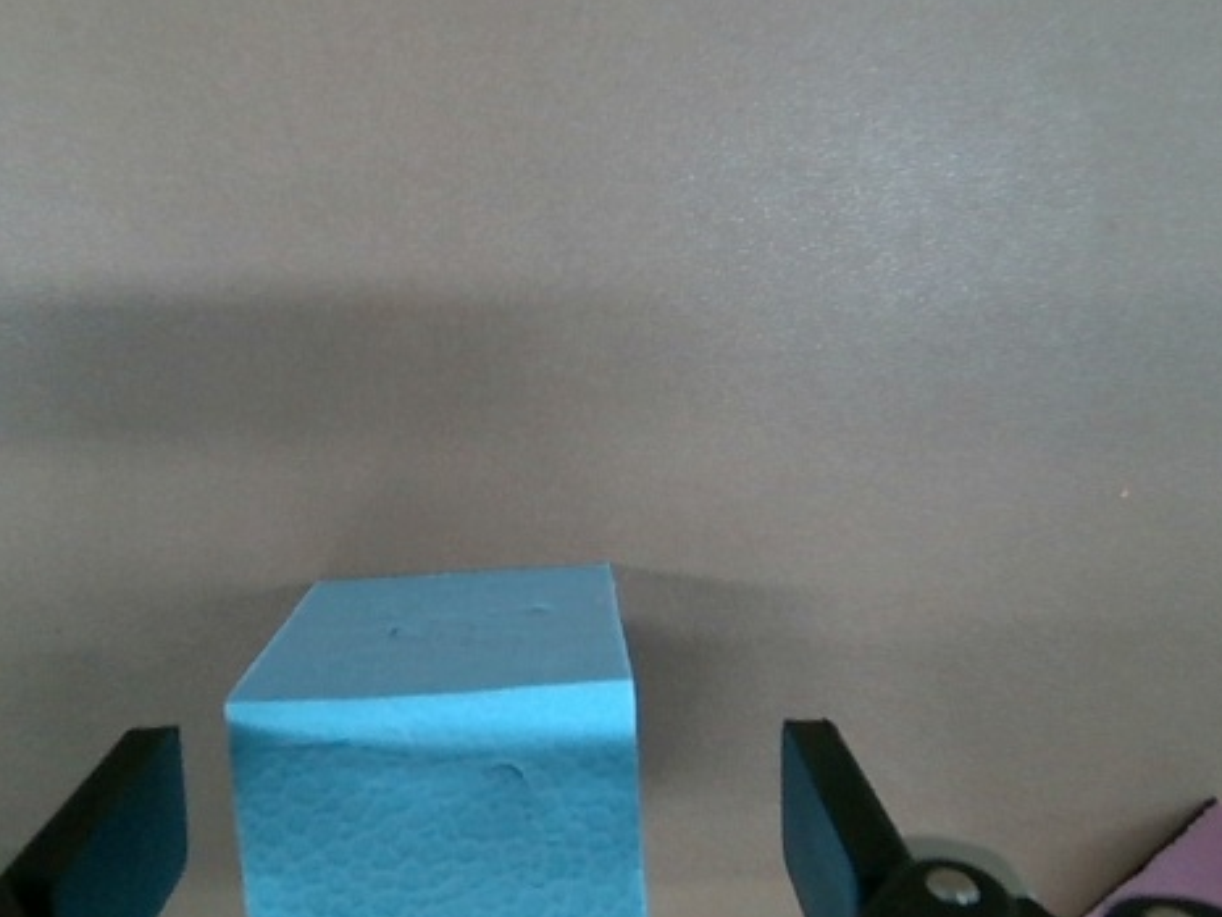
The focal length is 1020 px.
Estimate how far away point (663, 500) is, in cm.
20.1
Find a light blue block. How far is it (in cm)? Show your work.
Location: (434, 729)
Endpoints: (238, 805), (637, 779)
Size in the image = sqrt((637 - 238)**2 + (805 - 779)**2) = 400 px
True size ~ 5.6 cm
Distance = focal length * true size / size in the image = 1020 * 5.6 / 400 = 14.3 cm
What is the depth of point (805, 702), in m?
0.206
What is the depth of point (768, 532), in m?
0.202
